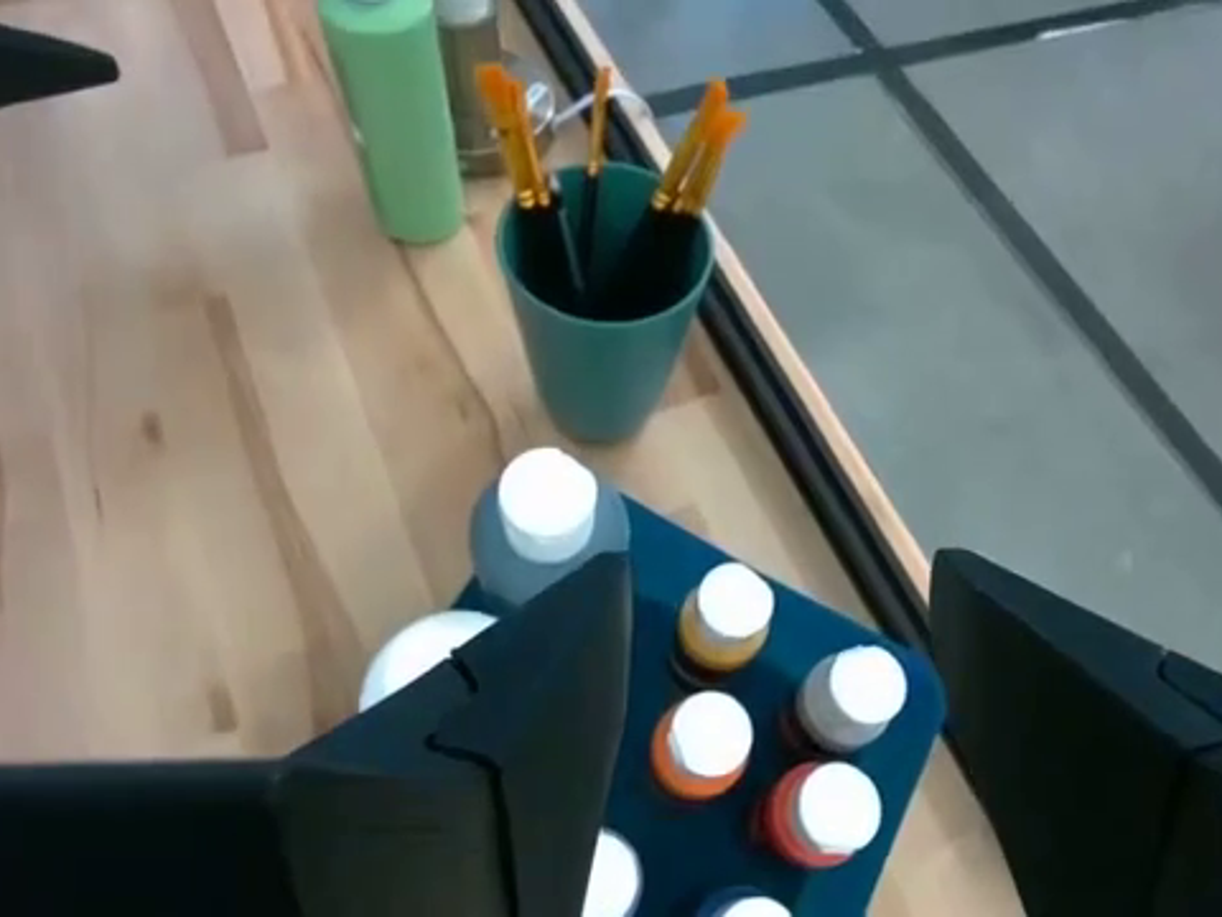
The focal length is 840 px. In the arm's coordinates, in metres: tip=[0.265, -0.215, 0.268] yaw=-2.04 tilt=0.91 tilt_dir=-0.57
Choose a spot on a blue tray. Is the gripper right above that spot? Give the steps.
Blue tray: at (688, 836)
Going straight down, the gripper lands at: (664, 842)
Error right in the image ≈ 0.010 m
Error up in the image ≈ 0.002 m
Image right, in the arm's axes = (cos(yaw), sin(yaw)) = (cos(-2.04), sin(-2.04)) = (-0.452, -0.892)
Image up, in the arm's axes = (-sin(yaw), cos(yaw)) = (0.892, -0.452)
Move = error right × image right + error up × image up = 0.010 × (-0.452, -0.892) + 0.002 × (0.892, -0.452) = (-0.003, -0.010) m
Target = tip + move = (0.265, -0.215) + (-0.003, -0.010) = (0.262, -0.225) m
Distance to move = √((-0.003)² + (-0.010)²) = 0.010 m
Lined up (within 0.02 m)? 0.010 < 0.02, so yes
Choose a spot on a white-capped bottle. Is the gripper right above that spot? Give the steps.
White-capped bottle: at (854, 691)
Going straight down, the gripper lands at: (664, 842)
Error right in the image ≈ 0.057 m
Error up in the image ≈ 0.037 m
Image right, in the arm's axes = (cos(yaw), sin(yaw)) = (cos(-2.04), sin(-2.04)) = (-0.452, -0.892)
Image up, in the arm's axes = (-sin(yaw), cos(yaw)) = (0.892, -0.452)
Move = error right × image right + error up × image up = 0.057 × (-0.452, -0.892) + 0.037 × (0.892, -0.452) = (0.007, -0.068) m
Target = tip + move = (0.265, -0.215) + (0.007, -0.068) = (0.272, -0.283) m
Distance to move = √(0.007² + (-0.068)²) = 0.068 m
Lined up (within 0.02 m)? 0.068 ≥ 0.02, so no
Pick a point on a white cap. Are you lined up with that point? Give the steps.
White cap: at (548, 485)
Going straight down, the gripper lands at: (664, 842)
Error right in the image ≈ -0.046 m
Error up in the image ≈ 0.073 m
Image right, in the arm's axes = (cos(yaw), sin(yaw)) = (cos(-2.04), sin(-2.04)) = (-0.452, -0.892)
Image up, in the arm's axes = (-sin(yaw), cos(yaw)) = (0.892, -0.452)
Move = error right × image right + error up × image up = -0.046 × (-0.452, -0.892) + 0.073 × (0.892, -0.452) = (0.086, 0.008) m
Target = tip + move = (0.265, -0.215) + (0.086, 0.008) = (0.351, -0.207) m
Distance to move = √(0.086² + 0.008²) = 0.086 m
Lined up (within 0.02 m)? 0.086 ≥ 0.02, so no
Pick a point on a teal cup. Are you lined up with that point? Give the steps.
Teal cup: at (599, 360)
Going straight down, the gripper lands at: (664, 842)
Error right in the image ≈ -0.039 m
Error up in the image ≈ 0.165 m
Image right, in the arm's axes = (cos(yaw), sin(yaw)) = (cos(-2.04), sin(-2.04)) = (-0.452, -0.892)
Image up, in the arm's axes = (-sin(yaw), cos(yaw)) = (0.892, -0.452)
Move = error right × image right + error up × image up = -0.039 × (-0.452, -0.892) + 0.165 × (0.892, -0.452) = (0.165, -0.040) m
Target = tip + move = (0.265, -0.215) + (0.165, -0.040) = (0.430, -0.255) m
Distance to move = √(0.165² + (-0.040)²) = 0.170 m
Lined up (within 0.02 m)? 0.170 ≥ 0.02, so no
